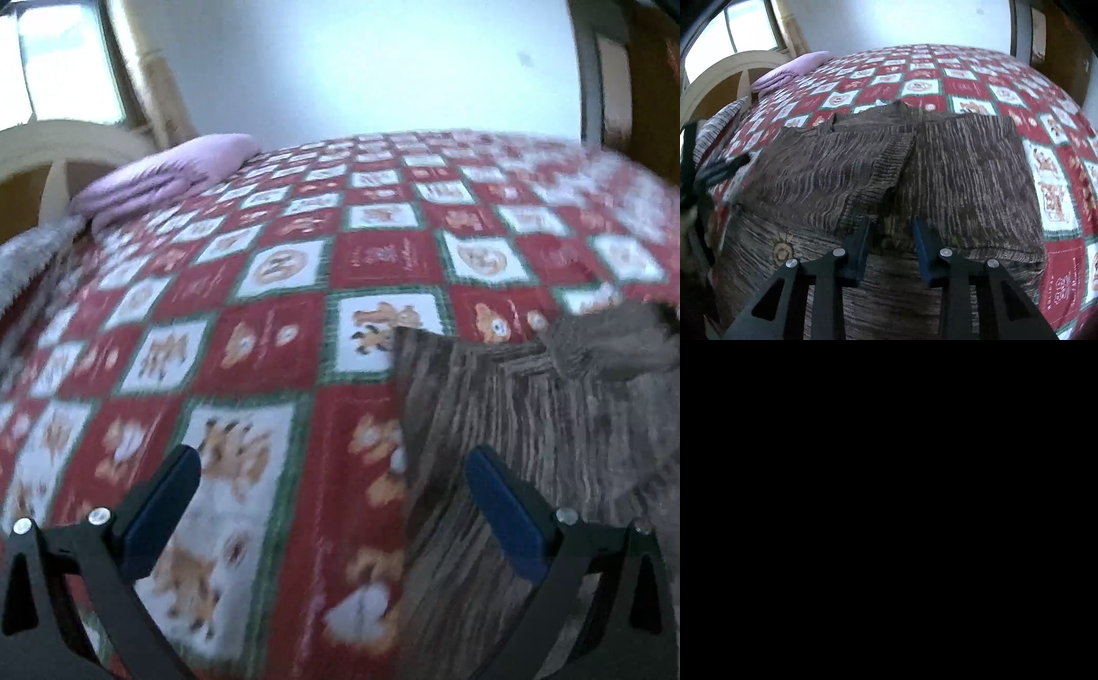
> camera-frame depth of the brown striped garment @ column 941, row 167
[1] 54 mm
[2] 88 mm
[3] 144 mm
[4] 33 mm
3
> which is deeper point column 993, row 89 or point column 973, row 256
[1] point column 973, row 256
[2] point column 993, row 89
2
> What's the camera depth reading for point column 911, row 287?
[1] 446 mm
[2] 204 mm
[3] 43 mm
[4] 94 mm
4
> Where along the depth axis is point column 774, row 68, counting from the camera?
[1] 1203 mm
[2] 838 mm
2
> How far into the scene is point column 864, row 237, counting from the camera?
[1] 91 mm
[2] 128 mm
1
